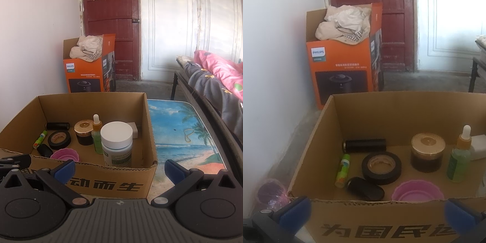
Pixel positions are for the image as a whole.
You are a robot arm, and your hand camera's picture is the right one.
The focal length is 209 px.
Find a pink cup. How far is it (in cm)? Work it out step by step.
Pixel: (417, 191)
Edges: (394, 190), (441, 191)
Apparent span = √((441 - 394)² + (191 - 190)²) = 47 px
Real span ≈ 6.6 cm
Depth = focal length × real span / apparent span = 209 × 6.6 / 47 = 29.3 cm
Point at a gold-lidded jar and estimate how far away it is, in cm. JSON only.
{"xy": [428, 153], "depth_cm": 31.4}
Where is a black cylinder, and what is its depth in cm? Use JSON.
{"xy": [365, 145], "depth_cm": 37.4}
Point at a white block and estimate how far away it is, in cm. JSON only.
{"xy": [481, 147], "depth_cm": 33.9}
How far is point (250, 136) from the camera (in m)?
0.824
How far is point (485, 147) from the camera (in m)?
0.339
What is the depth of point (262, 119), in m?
0.918
